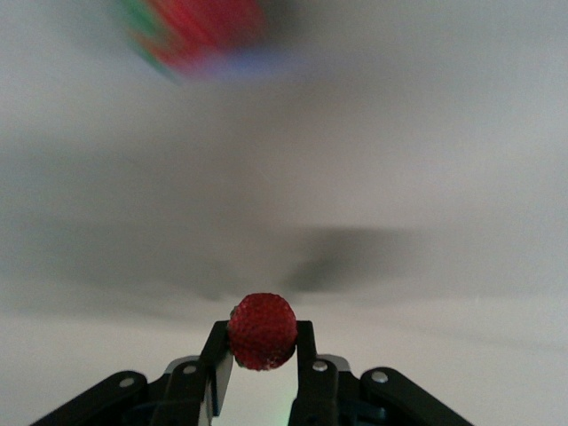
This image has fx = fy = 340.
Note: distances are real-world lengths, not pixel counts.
Going straight from the point at (126, 240) to the point at (340, 211) covers 108 millimetres.
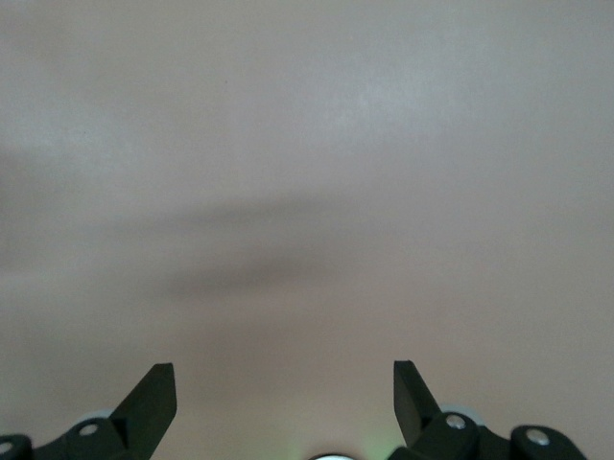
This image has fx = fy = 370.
Going straight from the point at (456, 237) to the point at (469, 402) covers 302 millimetres.
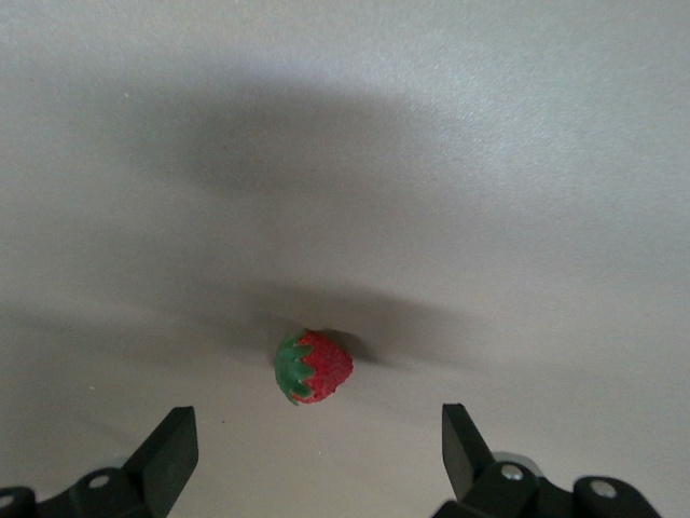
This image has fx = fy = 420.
Going straight from the point at (611, 393) to the point at (530, 267) covers 80 millimetres.
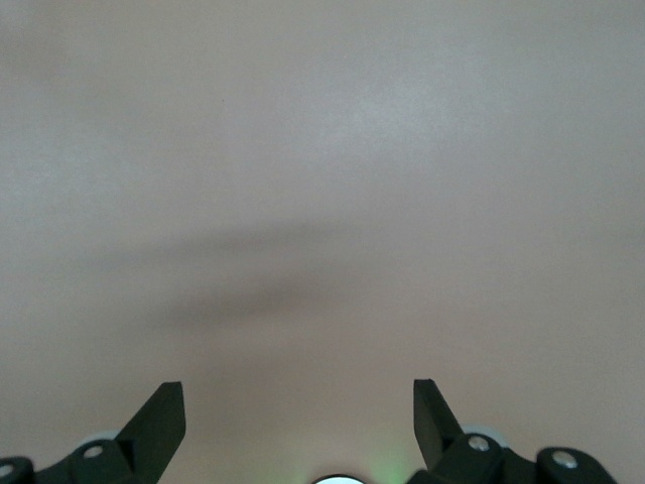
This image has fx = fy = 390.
Going straight from the point at (616, 45) to the point at (350, 234) covers 469 millimetres.
